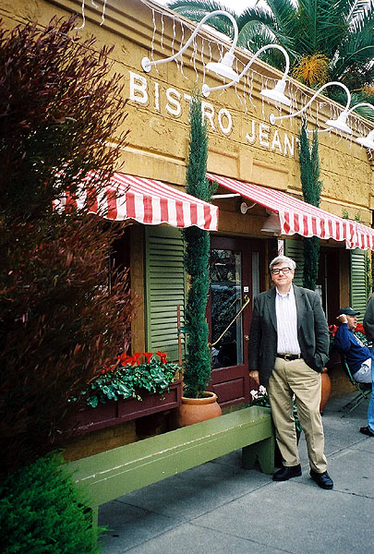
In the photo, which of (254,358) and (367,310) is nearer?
(254,358)

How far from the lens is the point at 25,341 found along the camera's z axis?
2332 millimetres

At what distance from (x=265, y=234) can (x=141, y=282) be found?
2.51m

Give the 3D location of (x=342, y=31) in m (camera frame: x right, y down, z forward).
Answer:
(4.64, -7.33, 17.12)

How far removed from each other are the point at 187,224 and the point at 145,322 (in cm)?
137

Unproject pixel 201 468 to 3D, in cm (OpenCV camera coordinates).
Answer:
(14, 181, 541)

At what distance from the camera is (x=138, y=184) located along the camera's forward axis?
5.29 meters

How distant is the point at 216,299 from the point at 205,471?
2588 millimetres

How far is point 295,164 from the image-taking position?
846 cm

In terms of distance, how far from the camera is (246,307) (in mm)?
7871

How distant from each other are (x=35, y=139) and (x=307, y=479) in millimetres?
3789

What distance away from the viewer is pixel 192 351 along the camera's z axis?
6121 mm

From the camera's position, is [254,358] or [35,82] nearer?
[35,82]

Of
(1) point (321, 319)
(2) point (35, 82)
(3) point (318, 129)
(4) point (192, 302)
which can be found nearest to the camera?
(2) point (35, 82)

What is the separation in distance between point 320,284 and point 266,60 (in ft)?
35.0

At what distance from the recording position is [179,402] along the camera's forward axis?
5.80 metres

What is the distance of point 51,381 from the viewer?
2.40m

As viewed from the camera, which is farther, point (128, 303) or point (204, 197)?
point (204, 197)

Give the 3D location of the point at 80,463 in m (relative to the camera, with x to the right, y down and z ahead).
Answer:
(-0.69, 1.21, 3.72)

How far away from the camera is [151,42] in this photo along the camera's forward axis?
6055 mm

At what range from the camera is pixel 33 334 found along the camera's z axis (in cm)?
236

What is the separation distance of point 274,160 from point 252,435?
4374 mm

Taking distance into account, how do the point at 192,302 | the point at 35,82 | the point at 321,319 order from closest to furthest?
the point at 35,82 < the point at 321,319 < the point at 192,302
